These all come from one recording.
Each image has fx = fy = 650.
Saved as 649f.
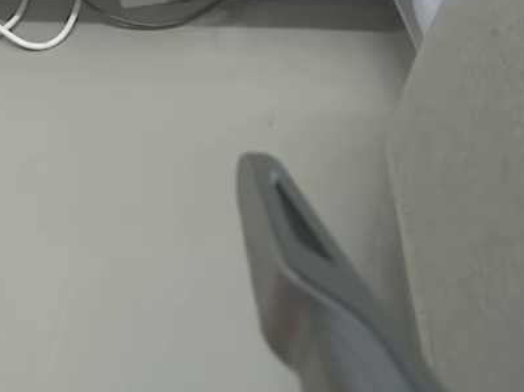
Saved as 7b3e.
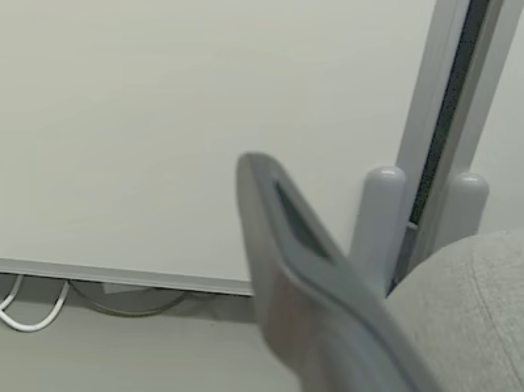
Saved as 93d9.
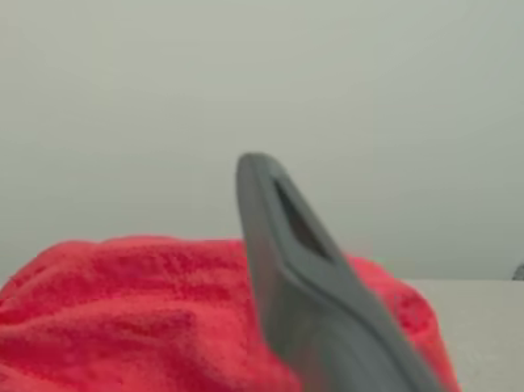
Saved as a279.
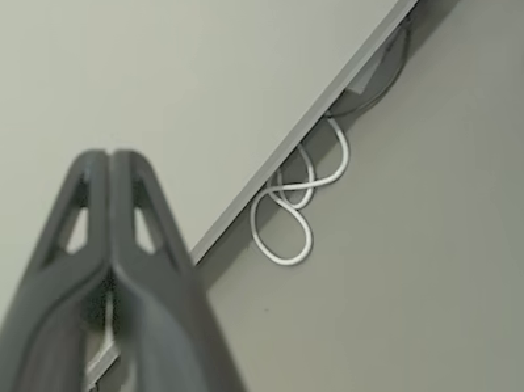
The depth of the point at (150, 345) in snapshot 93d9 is 0.25 m.
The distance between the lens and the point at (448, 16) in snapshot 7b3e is 0.61 m.
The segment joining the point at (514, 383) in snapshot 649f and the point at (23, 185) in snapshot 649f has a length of 0.40 m.
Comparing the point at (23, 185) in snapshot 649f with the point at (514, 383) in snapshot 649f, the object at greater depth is the point at (23, 185) in snapshot 649f.
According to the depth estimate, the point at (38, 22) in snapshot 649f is 0.66 m from the camera.
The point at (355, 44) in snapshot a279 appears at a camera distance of 0.80 m.
